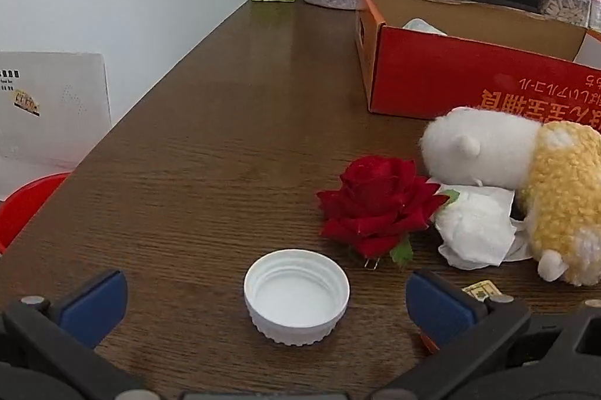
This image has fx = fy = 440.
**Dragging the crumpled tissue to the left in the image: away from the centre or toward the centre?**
toward the centre

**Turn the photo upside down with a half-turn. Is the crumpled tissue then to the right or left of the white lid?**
left

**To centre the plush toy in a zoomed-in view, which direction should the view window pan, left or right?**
right

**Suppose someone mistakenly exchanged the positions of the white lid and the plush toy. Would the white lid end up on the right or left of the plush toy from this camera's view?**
right

